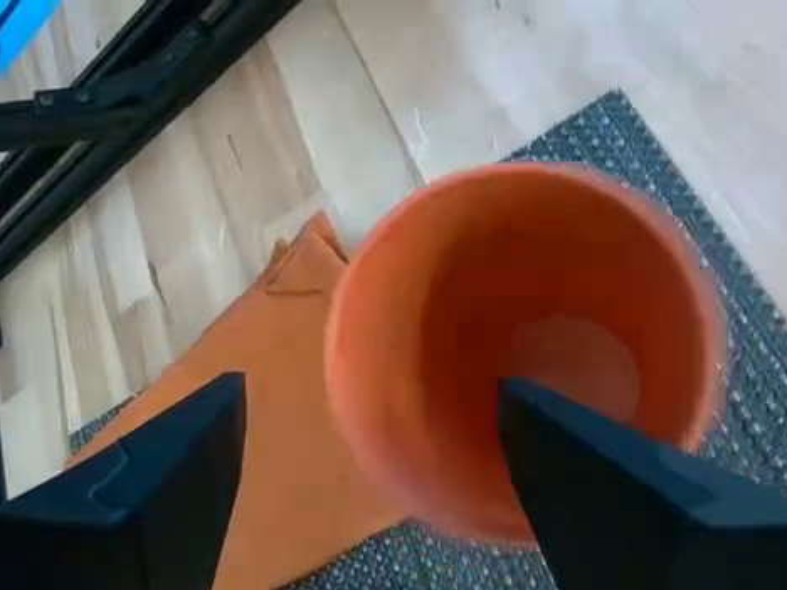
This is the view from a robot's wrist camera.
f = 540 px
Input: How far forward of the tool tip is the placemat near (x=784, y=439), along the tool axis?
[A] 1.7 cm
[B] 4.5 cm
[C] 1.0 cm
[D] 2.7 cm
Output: B
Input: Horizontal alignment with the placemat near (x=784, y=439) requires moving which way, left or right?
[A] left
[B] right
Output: B
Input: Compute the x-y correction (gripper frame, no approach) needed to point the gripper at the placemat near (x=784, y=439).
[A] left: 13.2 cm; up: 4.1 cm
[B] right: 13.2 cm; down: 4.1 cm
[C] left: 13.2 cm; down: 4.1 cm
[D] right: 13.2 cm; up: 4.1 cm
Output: B
